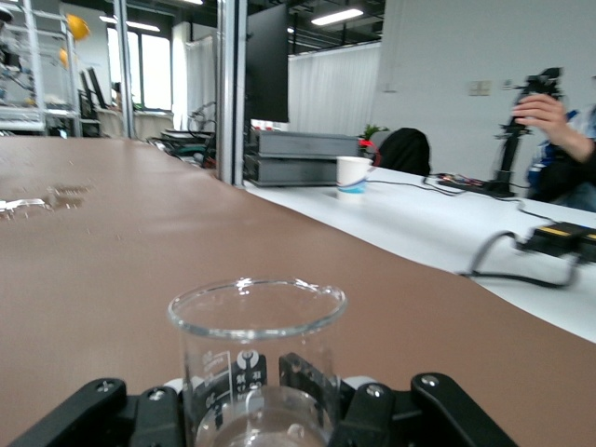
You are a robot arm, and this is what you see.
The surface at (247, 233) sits 18 inches from the camera.
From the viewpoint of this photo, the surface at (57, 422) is 3 inches away.
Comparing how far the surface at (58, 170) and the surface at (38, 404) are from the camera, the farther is the surface at (58, 170).
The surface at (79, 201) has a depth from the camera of 22 inches.
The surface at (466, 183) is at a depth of 39 inches.
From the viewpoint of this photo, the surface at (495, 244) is 20 inches away.
